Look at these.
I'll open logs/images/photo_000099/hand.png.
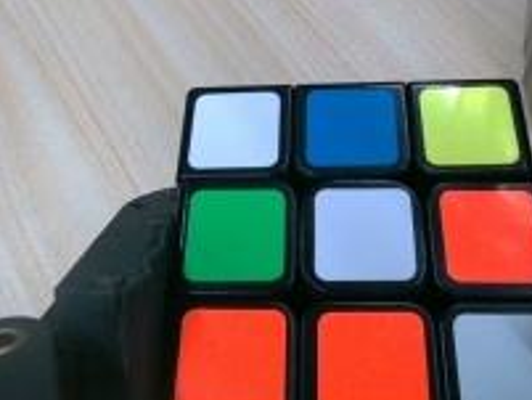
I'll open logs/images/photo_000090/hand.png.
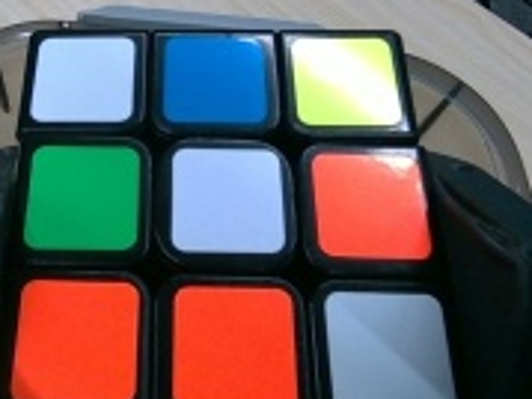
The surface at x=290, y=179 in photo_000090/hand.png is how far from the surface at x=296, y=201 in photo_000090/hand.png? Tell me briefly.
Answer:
About 0.003 meters, straight-line.
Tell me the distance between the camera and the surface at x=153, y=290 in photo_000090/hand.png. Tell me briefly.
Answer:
Roughly 0.085 meters.
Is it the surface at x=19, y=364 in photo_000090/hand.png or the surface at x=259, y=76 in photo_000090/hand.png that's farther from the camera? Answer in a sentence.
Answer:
I think the surface at x=259, y=76 in photo_000090/hand.png.
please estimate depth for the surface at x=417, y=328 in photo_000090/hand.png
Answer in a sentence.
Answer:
I'd say 0.086 meters.
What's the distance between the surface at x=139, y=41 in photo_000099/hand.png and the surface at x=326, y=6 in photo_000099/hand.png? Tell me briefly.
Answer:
Estimated: 0.059 meters.
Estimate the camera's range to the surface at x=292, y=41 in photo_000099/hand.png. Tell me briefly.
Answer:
Approximately 0.172 meters.
